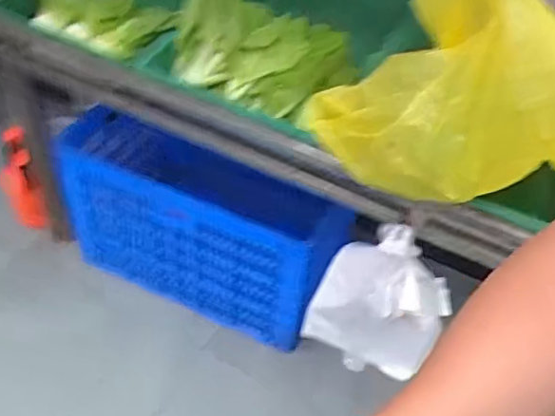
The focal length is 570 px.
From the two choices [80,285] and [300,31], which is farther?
[80,285]

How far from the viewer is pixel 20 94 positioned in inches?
58.74

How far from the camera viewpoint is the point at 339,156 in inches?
30.18

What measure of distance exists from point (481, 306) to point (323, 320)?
629 mm

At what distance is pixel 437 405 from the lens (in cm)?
34.2

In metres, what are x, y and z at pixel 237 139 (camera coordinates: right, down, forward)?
(-0.065, -0.111, 0.914)

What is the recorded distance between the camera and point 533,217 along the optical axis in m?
0.756

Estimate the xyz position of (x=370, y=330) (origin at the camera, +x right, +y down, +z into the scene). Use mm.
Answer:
(147, 194, 902)

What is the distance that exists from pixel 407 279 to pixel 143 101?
20.63 inches

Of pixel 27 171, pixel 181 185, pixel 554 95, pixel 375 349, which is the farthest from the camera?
pixel 27 171

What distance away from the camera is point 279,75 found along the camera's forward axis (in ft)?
2.891

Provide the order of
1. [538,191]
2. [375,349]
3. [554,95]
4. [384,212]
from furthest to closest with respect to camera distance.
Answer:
[375,349]
[384,212]
[538,191]
[554,95]

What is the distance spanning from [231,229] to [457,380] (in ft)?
2.881

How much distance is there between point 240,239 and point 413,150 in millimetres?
574

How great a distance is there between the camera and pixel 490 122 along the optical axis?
2.104 ft

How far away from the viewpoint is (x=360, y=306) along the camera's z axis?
87.8 centimetres

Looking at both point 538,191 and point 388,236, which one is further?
point 388,236

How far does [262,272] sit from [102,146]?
0.438m

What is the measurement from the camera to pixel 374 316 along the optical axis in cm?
87.6

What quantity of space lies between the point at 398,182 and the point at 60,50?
705mm

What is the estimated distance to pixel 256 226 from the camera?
3.717 feet

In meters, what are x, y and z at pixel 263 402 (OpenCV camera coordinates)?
(-0.032, 0.449, 1.310)

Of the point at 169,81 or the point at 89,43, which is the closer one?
the point at 169,81
